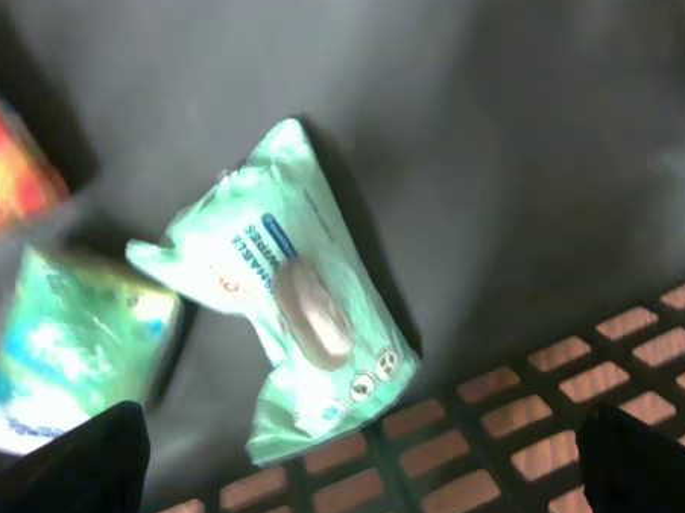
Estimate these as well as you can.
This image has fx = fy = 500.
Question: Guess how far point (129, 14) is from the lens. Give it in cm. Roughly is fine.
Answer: 18 centimetres

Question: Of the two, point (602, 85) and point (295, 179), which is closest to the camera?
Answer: point (295, 179)

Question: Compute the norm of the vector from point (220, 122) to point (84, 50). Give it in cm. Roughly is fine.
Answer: 5 centimetres

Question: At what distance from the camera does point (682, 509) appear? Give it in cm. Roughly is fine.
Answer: 6 centimetres

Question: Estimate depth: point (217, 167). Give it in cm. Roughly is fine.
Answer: 20 centimetres

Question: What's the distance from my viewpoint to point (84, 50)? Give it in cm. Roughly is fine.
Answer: 18 centimetres

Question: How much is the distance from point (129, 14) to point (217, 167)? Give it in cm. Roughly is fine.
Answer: 6 centimetres

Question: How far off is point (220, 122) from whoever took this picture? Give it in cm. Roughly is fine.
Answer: 20 centimetres

